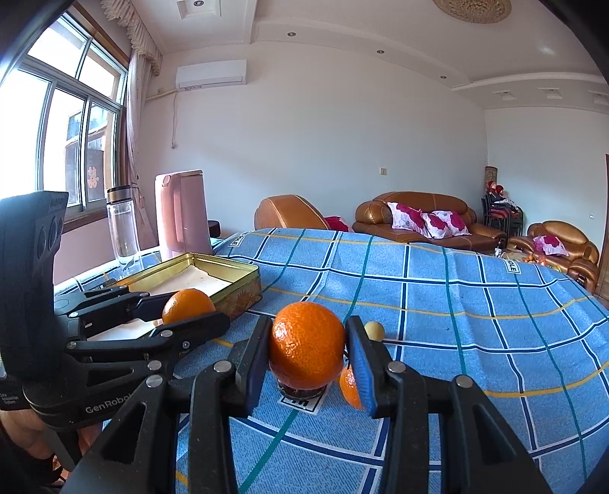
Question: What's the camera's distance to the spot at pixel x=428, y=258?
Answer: About 1.3 ft.

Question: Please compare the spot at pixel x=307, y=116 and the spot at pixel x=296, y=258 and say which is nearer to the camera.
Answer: The spot at pixel x=296, y=258.

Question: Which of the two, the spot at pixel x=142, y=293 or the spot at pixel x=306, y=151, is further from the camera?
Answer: The spot at pixel x=306, y=151.

